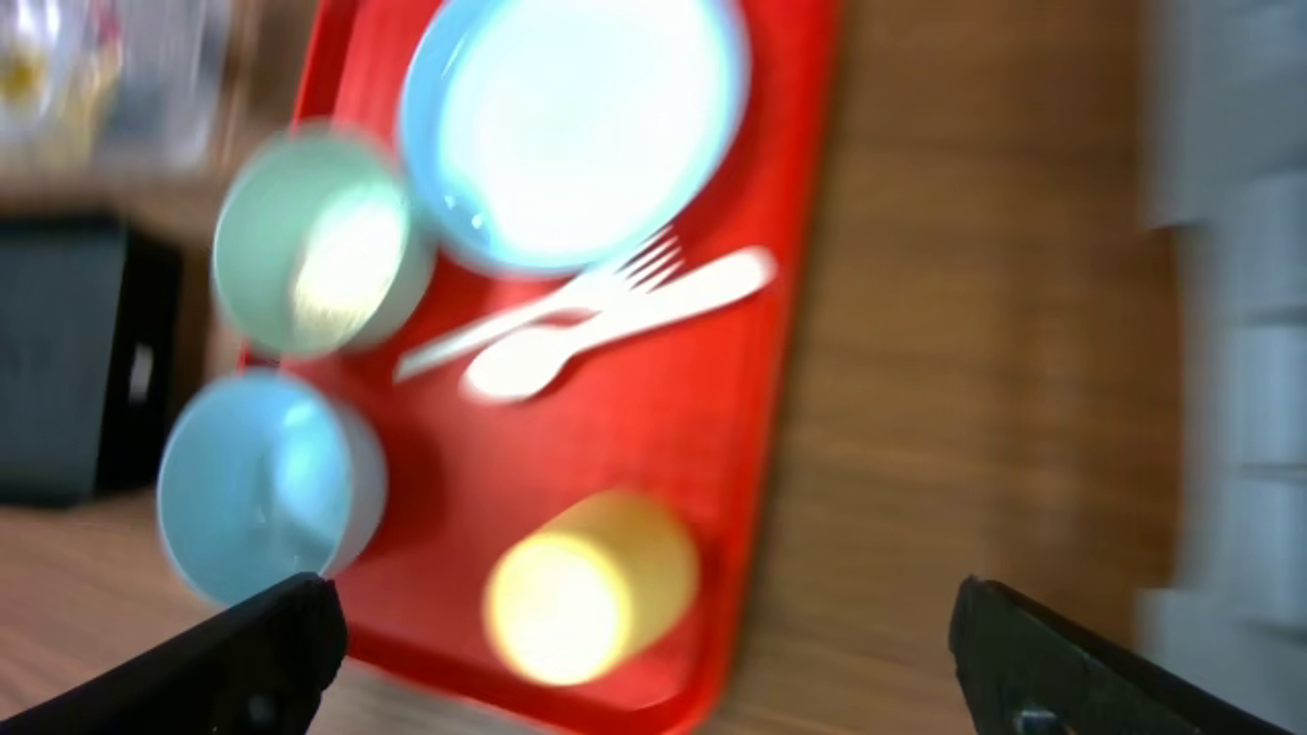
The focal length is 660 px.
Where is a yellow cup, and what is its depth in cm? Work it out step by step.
Position in the image: (593, 591)
Opposite edges: (548, 525), (634, 654)
Span in the image = sqrt((634 - 548)^2 + (654 - 525)^2) = 155 px
Physical span: about 5.7 cm
Depth = focal length * physical span / span in the image = 660 * 5.7 / 155 = 24.3 cm
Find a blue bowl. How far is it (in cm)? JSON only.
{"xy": [638, 203], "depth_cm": 33.9}
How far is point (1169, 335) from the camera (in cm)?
27.9
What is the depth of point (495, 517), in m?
0.342
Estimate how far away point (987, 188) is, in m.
0.304
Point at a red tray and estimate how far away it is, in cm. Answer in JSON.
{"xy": [650, 421], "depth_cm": 32.7}
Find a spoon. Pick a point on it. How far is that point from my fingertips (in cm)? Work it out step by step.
Where the fingertips would meet: pixel (645, 609), depth: about 9.5 cm
Spoon: pixel (519, 364), depth: about 33.8 cm
Ahead = object depth - fingertip depth = 33.8 - 9.5 = 24.3 cm
Right of the fingertips: about -6.4 cm
Down from the fingertips: about -3.6 cm
Distance = sqrt(ahead^2 + right^2 + down^2) = sqrt(24.3^2 + (-6.4)^2 + (-3.6)^2) = 25.4 cm
